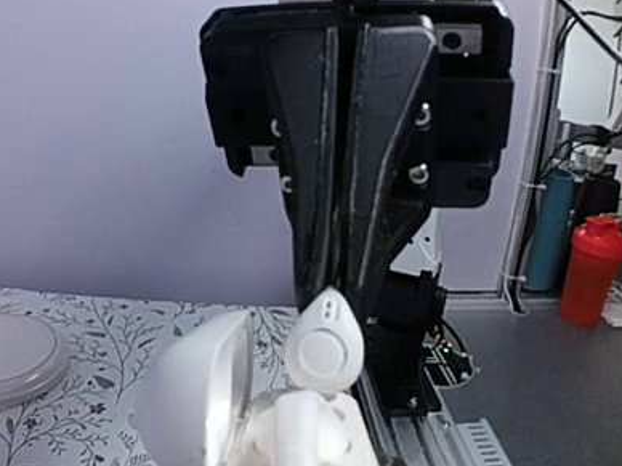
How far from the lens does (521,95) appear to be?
2.563 ft

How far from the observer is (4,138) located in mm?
728

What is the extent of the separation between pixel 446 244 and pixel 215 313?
378mm

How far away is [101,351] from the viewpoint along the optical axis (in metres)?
0.643

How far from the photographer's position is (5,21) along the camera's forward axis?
0.669 m

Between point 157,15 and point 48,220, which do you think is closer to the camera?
point 157,15

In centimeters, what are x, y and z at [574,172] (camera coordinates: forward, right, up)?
(84.8, 44.6, 9.9)

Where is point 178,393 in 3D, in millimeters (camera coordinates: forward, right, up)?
(82, -21, -25)

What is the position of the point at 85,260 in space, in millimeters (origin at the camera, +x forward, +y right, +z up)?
(804, -351, -45)

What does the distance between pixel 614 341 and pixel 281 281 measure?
53.2 cm

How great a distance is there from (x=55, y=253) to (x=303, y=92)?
0.771 m

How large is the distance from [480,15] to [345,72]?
0.161ft

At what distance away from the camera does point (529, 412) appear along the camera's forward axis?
0.586 meters

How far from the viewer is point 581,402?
60.4cm

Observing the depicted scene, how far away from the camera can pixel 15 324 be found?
0.619m

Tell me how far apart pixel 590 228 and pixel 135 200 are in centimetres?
69.4

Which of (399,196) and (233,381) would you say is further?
(399,196)

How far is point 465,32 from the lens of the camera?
0.518 ft

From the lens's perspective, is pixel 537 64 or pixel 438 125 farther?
pixel 537 64

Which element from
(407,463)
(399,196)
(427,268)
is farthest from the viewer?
(427,268)

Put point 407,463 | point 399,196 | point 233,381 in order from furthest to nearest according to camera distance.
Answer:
point 407,463, point 399,196, point 233,381

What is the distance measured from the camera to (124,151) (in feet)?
2.468

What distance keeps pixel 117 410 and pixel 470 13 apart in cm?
53.1
